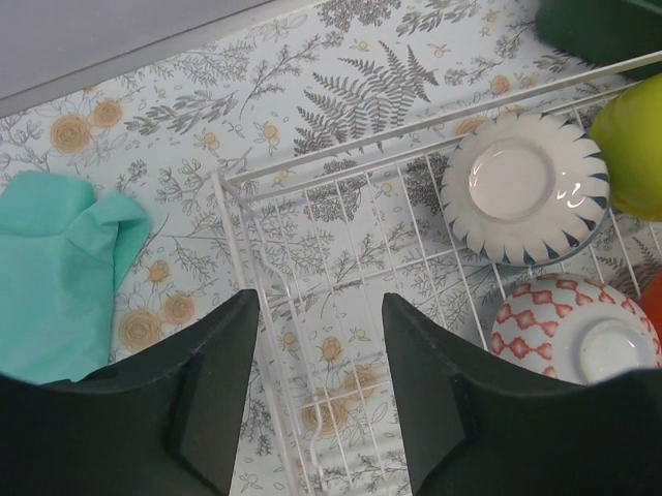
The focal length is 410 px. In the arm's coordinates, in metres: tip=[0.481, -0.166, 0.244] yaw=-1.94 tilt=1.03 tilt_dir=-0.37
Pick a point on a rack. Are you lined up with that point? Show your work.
Rack: pixel (321, 271)
Going straight down, the gripper lands at: (320, 308)
Offset right in the picture: about 0.000 m
Offset up in the picture: about 0.033 m
Picture right, in the arm's axes = (cos(yaw), sin(yaw)) = (cos(-1.94), sin(-1.94)) = (-0.361, -0.933)
Picture up, in the arm's axes = (-sin(yaw), cos(yaw)) = (0.933, -0.361)
Move = offset right * picture right + offset up * picture up = 0.000 * (-0.361, -0.933) + 0.033 * (0.933, -0.361) = (0.031, -0.012) m
Goal = tip + move = (0.481, -0.166) + (0.031, -0.012) = (0.512, -0.178) m
Length of the move = sqrt(0.031^2 + (-0.012)^2) = 0.033 m
Lined up (within 0.02 m)? 0.033 >= 0.02, so no
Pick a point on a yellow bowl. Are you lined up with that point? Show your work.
Yellow bowl: pixel (626, 131)
Going straight down, the gripper lands at: (320, 308)
Offset right in the picture: about 0.219 m
Offset up in the picture: about 0.124 m
Picture right, in the arm's axes = (cos(yaw), sin(yaw)) = (cos(-1.94), sin(-1.94)) = (-0.361, -0.933)
Picture up, in the arm's axes = (-sin(yaw), cos(yaw)) = (0.933, -0.361)
Move = offset right * picture right + offset up * picture up = 0.219 * (-0.361, -0.933) + 0.124 * (0.933, -0.361) = (0.037, -0.249) m
Goal = tip + move = (0.481, -0.166) + (0.037, -0.249) = (0.518, -0.415) m
Length of the move = sqrt(0.037^2 + (-0.249)^2) = 0.252 m
Lined up (within 0.02 m)? 0.252 >= 0.02, so no
